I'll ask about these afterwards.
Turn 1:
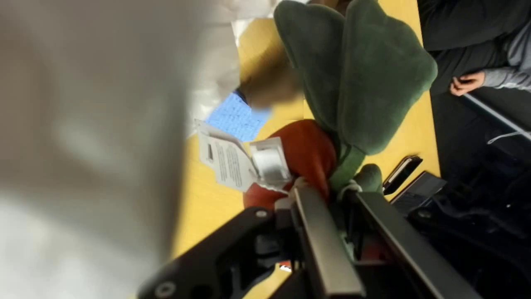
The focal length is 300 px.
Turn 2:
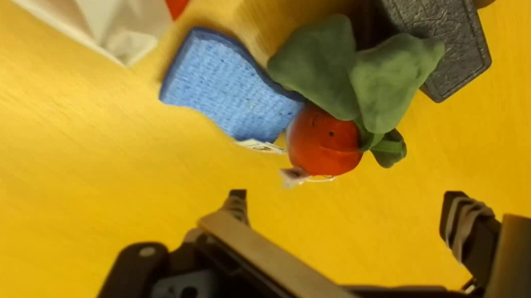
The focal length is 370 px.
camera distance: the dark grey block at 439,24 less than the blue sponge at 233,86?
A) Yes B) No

A)

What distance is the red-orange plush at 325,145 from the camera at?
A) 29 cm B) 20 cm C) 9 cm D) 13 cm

A)

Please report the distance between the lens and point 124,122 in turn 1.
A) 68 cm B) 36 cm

B)

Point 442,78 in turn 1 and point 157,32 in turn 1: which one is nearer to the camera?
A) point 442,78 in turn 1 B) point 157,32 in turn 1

B)

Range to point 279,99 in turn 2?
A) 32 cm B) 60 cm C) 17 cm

A)

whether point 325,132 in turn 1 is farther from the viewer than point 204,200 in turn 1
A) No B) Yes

A)

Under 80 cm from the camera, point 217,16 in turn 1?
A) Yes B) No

A)

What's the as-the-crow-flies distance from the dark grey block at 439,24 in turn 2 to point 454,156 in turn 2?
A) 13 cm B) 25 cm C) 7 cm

B)

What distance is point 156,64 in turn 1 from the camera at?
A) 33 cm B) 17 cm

A)

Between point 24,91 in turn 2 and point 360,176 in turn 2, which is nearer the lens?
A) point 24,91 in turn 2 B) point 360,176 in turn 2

A)

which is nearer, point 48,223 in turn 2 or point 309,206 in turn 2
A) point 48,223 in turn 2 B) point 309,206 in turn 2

A)

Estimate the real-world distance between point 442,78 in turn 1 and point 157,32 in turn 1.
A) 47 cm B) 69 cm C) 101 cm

C)

